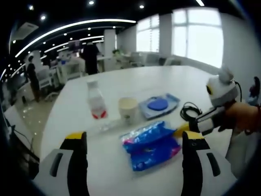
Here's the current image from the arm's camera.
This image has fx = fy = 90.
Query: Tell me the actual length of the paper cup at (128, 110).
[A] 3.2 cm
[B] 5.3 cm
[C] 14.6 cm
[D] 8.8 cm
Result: [D] 8.8 cm
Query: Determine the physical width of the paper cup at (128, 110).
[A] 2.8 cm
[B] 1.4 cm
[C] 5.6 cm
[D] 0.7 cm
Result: [C] 5.6 cm
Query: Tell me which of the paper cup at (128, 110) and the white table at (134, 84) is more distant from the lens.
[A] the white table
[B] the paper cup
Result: [A] the white table
